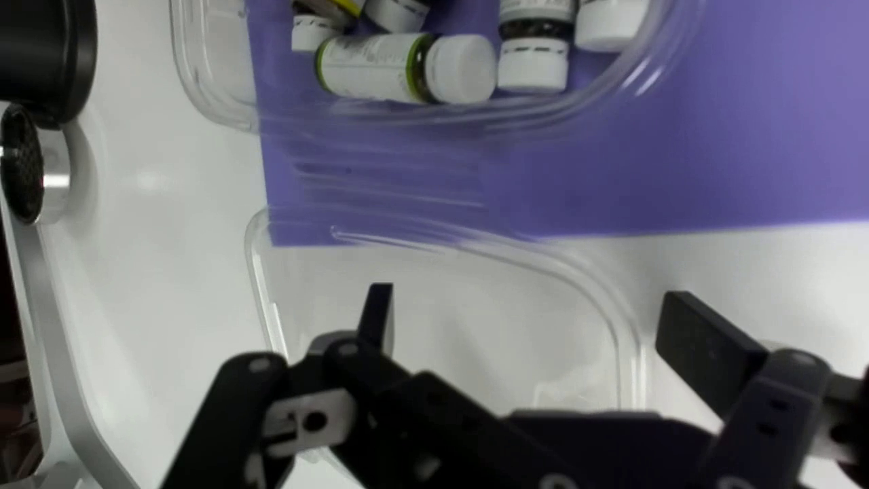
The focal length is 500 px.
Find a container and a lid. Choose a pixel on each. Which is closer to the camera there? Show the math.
Container: at (514, 320), depth ≈ 19.5 cm
Lid: at (532, 65), depth ≈ 15.3 cm
Comparison: 15.3 < 19.5
Closer to the camera: lid
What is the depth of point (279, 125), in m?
0.26
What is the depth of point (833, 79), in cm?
13.2
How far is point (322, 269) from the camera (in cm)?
25.2
